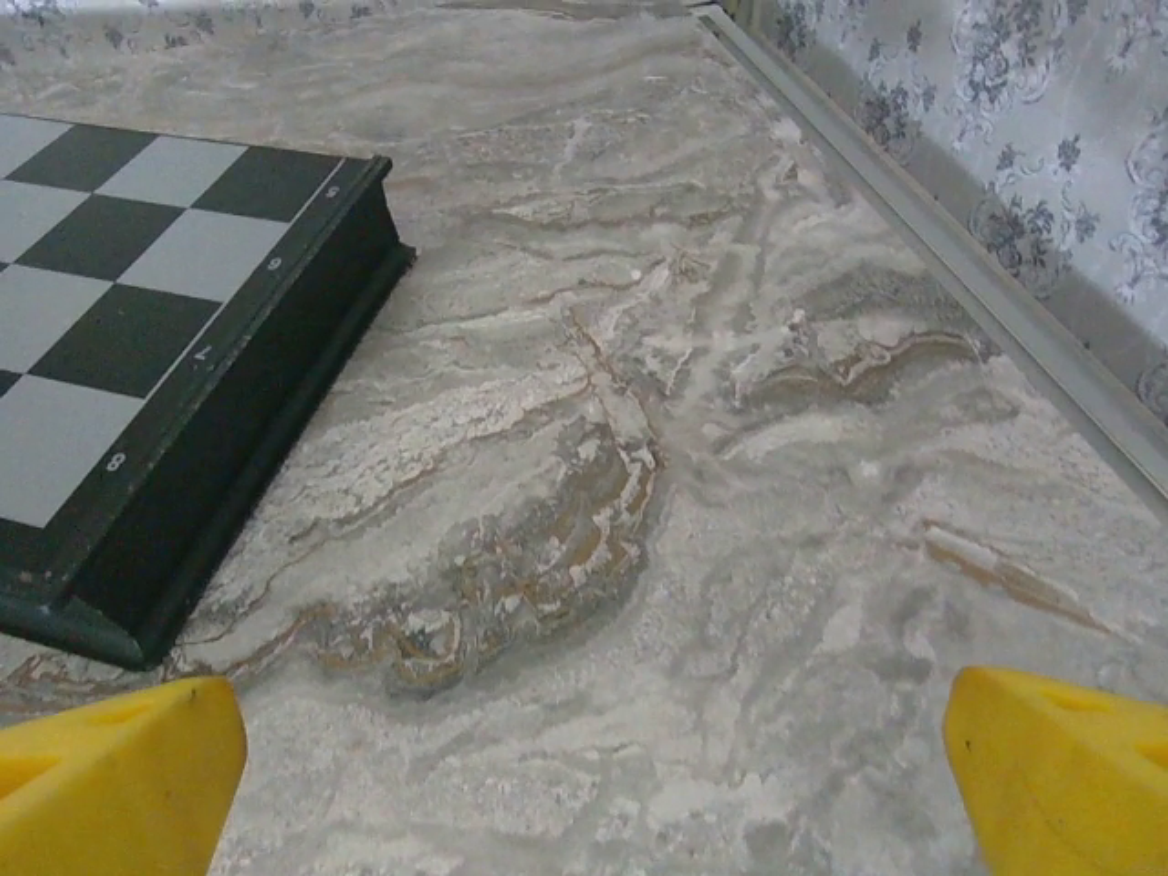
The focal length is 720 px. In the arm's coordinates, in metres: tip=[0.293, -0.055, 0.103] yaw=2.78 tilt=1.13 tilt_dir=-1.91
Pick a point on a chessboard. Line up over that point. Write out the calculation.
Chessboard: at (192, 283)
Where the gripper would land: (610, 840)
Offset right in the image ≈ -0.125 m
Offset up in the image ≈ 0.146 m
Image right, in the arm's axes = (cos(yaw), sin(yaw)) = (cos(2.78), sin(2.78)) = (-0.935, 0.354)
Image up, in the arm's axes = (-sin(yaw), cos(yaw)) = (-0.354, -0.935)
Move = offset right × image right + offset up × image up = -0.125 × (-0.935, 0.354) + 0.146 × (-0.354, -0.935) = (0.065, -0.181) m
Target = tip + move = (0.293, -0.055) + (0.065, -0.181) = (0.358, -0.236) m
Length of the move = √(0.065² + (-0.181)²) = 0.192 m
Lined up before moving (within 0.02 m)? 0.192 ≥ 0.02, so no
